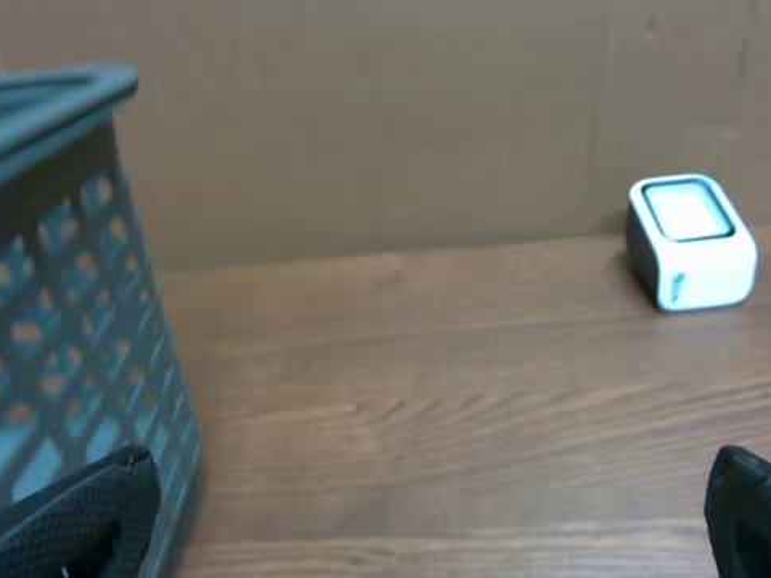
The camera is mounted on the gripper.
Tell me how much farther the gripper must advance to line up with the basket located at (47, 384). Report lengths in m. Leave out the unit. 0.094
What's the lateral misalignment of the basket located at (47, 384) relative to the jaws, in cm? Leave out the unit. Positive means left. +14.6
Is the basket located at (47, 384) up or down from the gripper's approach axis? down
